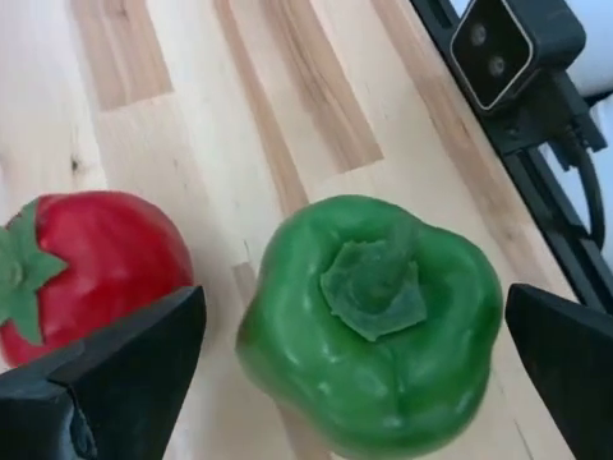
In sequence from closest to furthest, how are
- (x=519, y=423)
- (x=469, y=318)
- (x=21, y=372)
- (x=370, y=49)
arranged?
(x=21, y=372), (x=469, y=318), (x=519, y=423), (x=370, y=49)

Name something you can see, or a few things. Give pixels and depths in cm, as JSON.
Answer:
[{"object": "red tomato", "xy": [78, 284], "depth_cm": 12.4}, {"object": "green pepper", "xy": [372, 318], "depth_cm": 10.7}]

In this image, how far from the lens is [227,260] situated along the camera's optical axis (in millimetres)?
188

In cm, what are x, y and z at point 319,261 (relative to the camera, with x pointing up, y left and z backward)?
(-0.8, -0.4, -11.1)

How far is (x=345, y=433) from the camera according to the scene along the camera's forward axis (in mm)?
102

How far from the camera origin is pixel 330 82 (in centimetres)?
21.7

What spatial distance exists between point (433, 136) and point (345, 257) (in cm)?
12.3

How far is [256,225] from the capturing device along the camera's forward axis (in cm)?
19.3

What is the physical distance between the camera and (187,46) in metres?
0.225

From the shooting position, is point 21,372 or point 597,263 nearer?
point 21,372

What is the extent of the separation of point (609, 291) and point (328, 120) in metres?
0.153

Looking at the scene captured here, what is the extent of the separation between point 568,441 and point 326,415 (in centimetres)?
5.3

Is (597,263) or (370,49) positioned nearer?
(597,263)

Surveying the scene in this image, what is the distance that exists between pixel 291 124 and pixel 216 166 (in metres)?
0.043

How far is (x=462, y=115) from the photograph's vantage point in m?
0.211

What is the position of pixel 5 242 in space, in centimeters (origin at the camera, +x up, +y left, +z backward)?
(-0.4, 9.2, -12.9)

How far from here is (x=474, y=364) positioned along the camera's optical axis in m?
0.103

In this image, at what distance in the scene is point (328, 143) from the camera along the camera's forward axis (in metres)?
0.206
